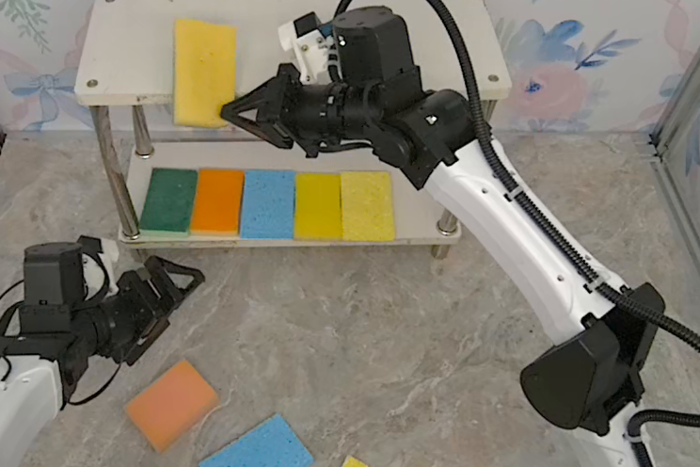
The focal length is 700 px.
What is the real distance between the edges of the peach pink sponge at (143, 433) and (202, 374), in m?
0.103
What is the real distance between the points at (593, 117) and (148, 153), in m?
0.777
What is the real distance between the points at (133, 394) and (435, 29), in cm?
60.2
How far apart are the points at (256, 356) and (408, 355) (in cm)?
21.1
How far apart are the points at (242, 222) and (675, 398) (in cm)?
62.9
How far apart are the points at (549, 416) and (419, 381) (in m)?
0.337
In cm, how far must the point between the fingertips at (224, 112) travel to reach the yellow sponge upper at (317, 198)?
29.6
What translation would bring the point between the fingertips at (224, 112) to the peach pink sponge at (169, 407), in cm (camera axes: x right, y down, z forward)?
-8.2, 36.3, 12.7
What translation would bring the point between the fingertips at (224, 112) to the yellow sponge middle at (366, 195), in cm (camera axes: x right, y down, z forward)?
18.7, 8.7, 26.5
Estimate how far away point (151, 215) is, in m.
1.017
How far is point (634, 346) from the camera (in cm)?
58.2
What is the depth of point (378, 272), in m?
1.057
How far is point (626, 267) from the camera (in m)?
1.065
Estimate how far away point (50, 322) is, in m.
0.692
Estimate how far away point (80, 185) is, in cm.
116.5
